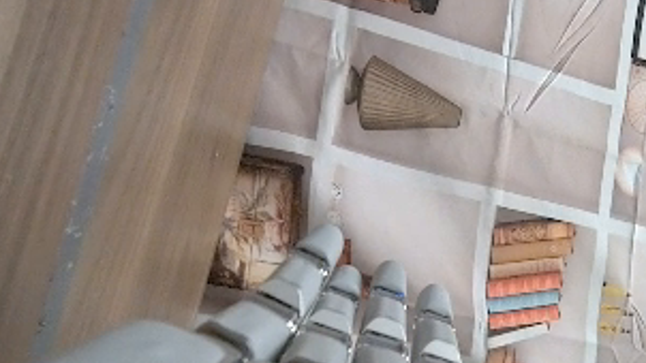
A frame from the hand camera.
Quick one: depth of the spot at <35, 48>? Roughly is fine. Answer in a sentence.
From where the picture was taken, the spot at <35, 48> is about 0.23 meters away.
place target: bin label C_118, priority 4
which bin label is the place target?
C_118
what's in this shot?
Grey robot fingers reach up from the bottom edge in front of a creased, printed shelf backdrop showing a ribbed vase, books and a framed picture, with a wood-grain surface on the left.
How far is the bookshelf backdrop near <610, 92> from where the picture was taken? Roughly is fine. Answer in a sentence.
From where the picture was taken, the bookshelf backdrop near <610, 92> is about 0.57 meters away.
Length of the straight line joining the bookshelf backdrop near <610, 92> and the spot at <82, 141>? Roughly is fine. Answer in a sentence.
A string stretched from the bookshelf backdrop near <610, 92> to the spot at <82, 141> would measure 0.57 meters.
